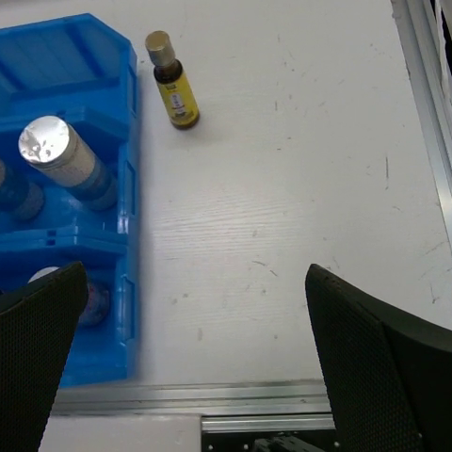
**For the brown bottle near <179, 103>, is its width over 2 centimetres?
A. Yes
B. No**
A

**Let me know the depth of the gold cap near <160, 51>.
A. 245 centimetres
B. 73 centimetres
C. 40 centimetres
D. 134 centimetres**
C

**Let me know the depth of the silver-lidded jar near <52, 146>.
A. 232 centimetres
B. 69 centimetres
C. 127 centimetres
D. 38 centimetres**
D

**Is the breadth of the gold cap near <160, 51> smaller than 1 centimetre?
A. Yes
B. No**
B

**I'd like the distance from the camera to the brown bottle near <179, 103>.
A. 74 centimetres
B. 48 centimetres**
B

